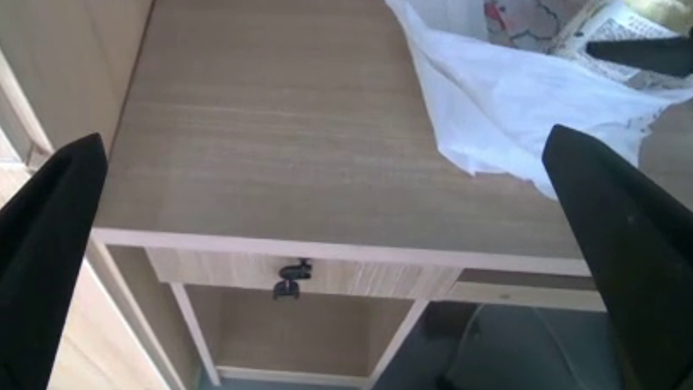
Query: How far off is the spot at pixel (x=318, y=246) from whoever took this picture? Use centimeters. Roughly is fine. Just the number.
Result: 46
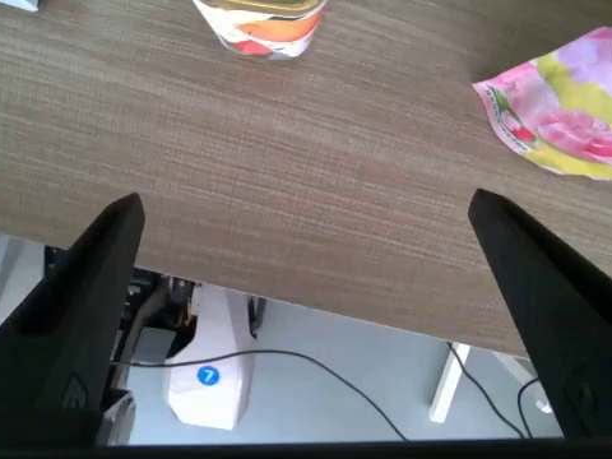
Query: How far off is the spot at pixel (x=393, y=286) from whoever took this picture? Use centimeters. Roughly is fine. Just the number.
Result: 30
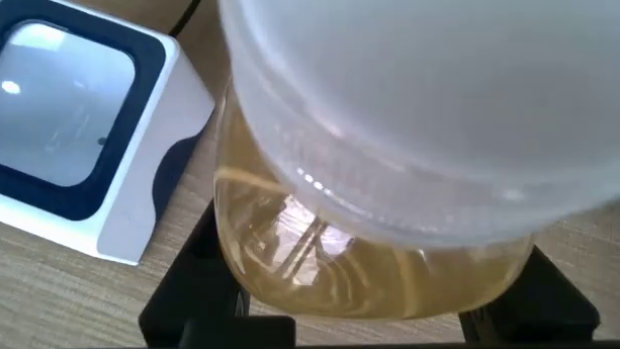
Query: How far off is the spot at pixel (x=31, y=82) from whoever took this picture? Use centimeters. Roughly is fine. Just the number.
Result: 14
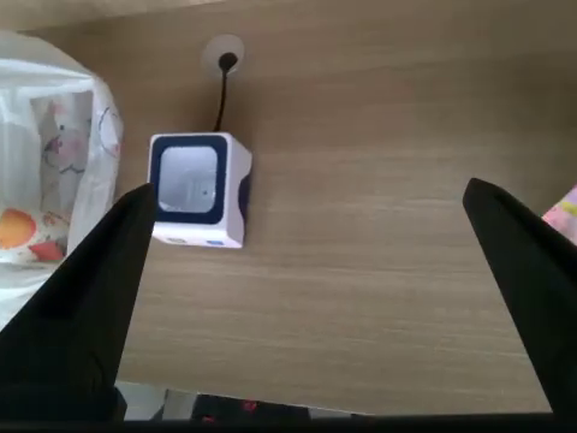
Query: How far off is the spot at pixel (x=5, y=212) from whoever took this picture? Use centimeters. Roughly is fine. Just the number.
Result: 37
